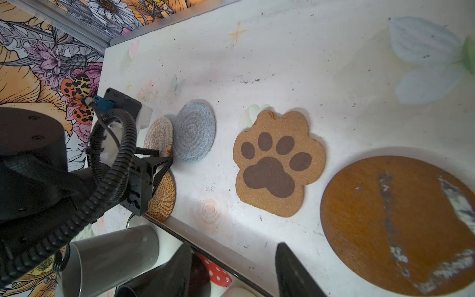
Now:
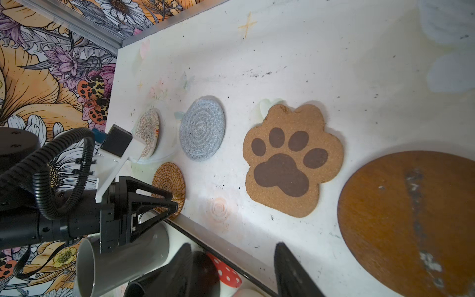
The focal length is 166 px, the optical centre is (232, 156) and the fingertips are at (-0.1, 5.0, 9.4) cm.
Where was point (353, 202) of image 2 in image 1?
[334, 202]
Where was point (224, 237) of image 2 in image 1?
[214, 238]
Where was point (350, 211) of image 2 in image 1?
[331, 211]
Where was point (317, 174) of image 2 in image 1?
[302, 176]
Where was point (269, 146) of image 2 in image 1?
[258, 150]
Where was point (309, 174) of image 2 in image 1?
[294, 176]
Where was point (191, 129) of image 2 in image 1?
[182, 131]
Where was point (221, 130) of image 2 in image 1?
[212, 133]
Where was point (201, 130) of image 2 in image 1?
[192, 133]
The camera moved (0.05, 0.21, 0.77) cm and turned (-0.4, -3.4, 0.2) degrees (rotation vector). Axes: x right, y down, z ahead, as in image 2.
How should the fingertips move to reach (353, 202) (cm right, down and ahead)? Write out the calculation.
Same point in image 1: (334, 202)
Lens distortion: small
With the camera's turn undone = (334, 202) rotated by (0.4, 3.4, -0.2) degrees = (348, 202)
Parallax in x = 348 - 353 = -5 px, too small to triangulate
Depth ≈ 15.5 cm
Right of the camera ≈ 11.3 cm
Down from the camera ≈ 3.9 cm
Offset = (right, down, depth) - fingertips = (11.3, 3.9, 15.5) - (-0.1, 5.0, 9.4) = (11.4, -1.1, 6.1) cm
Between the fingers? no
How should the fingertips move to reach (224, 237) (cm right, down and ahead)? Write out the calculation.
Same point in image 1: (214, 238)
Lens distortion: small
With the camera's turn undone = (214, 238) rotated by (0.4, 3.4, -0.2) degrees = (224, 236)
Parallax in y = 236 - 237 = -1 px, too small to triangulate
Depth ≈ 24.9 cm
Right of the camera ≈ -1.3 cm
Down from the camera ≈ 11.2 cm
Offset = (right, down, depth) - fingertips = (-1.3, 11.2, 24.9) - (-0.1, 5.0, 9.4) = (-1.2, 6.2, 15.5) cm
Between the fingers? no
